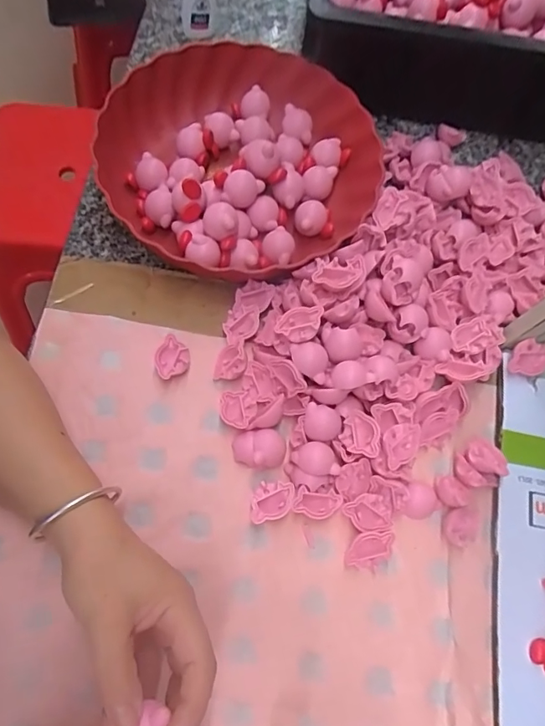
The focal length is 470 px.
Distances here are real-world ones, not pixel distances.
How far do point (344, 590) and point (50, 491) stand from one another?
21.5 centimetres

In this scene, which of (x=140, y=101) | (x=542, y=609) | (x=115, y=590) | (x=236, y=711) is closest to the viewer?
(x=115, y=590)

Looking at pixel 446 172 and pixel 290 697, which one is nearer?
pixel 290 697

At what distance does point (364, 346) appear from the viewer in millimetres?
377

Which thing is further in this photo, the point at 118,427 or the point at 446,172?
the point at 446,172

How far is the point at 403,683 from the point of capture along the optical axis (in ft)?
1.01

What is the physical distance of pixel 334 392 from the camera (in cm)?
35.4

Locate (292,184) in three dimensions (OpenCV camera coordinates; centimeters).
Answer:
(1.4, -15.2, 44.8)

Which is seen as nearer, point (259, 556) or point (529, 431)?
point (259, 556)

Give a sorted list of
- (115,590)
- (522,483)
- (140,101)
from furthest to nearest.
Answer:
(140,101), (522,483), (115,590)

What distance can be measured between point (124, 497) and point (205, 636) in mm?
132

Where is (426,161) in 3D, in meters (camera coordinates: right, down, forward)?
(0.138, -0.181, 0.488)

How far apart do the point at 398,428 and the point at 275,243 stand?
189 millimetres

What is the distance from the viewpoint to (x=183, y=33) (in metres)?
0.55

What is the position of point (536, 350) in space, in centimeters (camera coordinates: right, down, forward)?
(20.5, -0.5, 40.5)

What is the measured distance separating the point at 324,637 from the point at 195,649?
127mm

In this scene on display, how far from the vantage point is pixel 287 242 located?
424 millimetres

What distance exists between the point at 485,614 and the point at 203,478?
0.741 ft

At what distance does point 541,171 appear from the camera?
54.2 centimetres

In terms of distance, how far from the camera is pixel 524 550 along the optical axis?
35.1cm

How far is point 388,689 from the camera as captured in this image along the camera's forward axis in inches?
11.97

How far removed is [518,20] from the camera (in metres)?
0.51

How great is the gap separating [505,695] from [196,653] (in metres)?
0.23
